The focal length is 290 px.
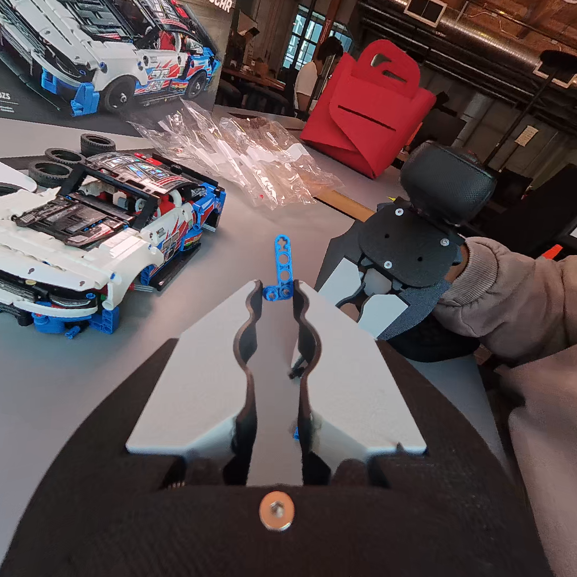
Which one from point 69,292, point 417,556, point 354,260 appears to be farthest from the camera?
point 354,260

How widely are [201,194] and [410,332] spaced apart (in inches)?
11.34

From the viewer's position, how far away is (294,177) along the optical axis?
0.549m

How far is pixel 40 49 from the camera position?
401 mm

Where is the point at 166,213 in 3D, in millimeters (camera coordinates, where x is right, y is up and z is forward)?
(-117, 70, 280)

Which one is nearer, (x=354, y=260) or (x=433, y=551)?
(x=433, y=551)

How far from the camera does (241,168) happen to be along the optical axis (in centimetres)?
52.1

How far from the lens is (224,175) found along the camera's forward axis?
0.521 meters

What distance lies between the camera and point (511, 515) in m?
0.052

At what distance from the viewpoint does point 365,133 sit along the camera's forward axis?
92.7 cm

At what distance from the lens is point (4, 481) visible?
0.407ft

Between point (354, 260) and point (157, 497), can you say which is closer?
point (157, 497)

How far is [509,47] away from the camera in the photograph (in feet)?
17.429

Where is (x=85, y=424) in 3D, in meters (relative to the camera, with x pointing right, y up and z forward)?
(-0.047, -0.032, 0.064)

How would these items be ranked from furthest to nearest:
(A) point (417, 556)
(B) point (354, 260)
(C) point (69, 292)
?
(B) point (354, 260)
(C) point (69, 292)
(A) point (417, 556)

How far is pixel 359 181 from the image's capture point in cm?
91.0

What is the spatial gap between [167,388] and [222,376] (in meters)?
0.014

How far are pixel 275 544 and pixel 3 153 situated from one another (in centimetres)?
48.6

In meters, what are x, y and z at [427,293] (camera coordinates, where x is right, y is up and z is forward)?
(0.104, -0.005, 0.224)

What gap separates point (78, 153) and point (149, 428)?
1.621ft

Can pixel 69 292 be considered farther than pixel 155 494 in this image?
Yes

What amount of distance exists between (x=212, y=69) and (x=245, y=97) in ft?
3.056

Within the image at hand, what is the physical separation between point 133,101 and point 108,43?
7.9 centimetres
